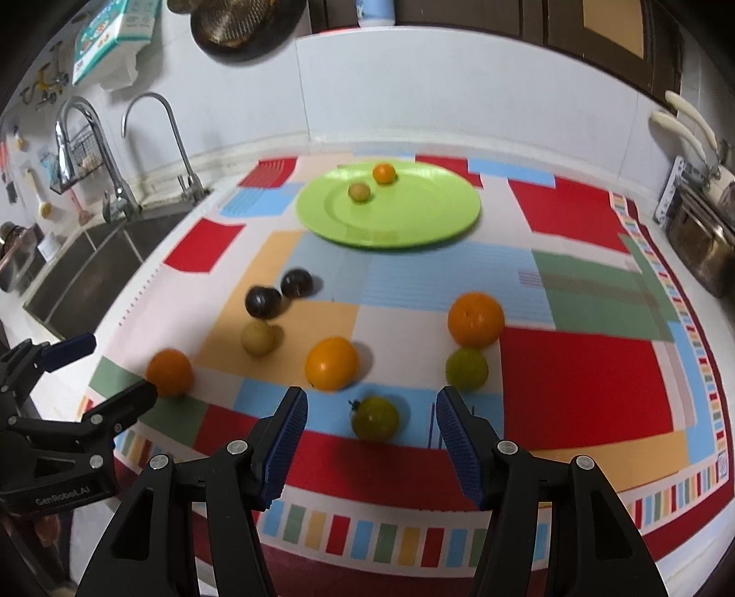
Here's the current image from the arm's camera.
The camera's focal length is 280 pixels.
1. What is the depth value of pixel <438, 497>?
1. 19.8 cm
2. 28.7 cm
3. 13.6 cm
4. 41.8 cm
3
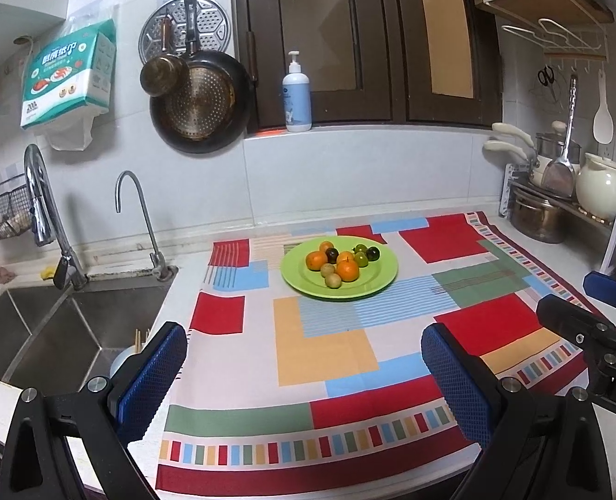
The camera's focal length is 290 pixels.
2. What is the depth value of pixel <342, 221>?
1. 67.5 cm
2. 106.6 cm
1
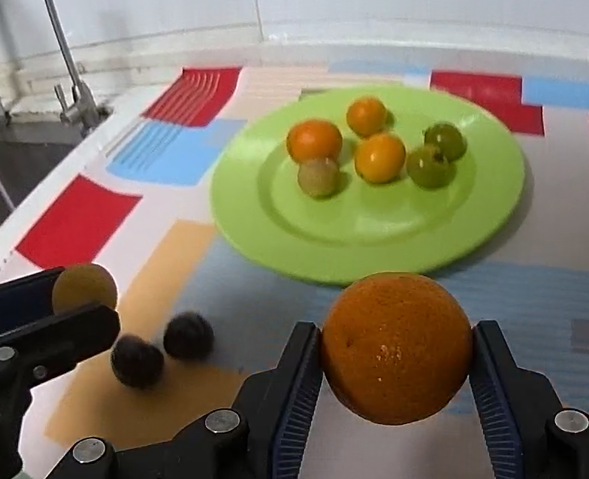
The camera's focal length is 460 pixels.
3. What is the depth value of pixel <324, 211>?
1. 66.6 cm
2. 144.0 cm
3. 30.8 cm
3
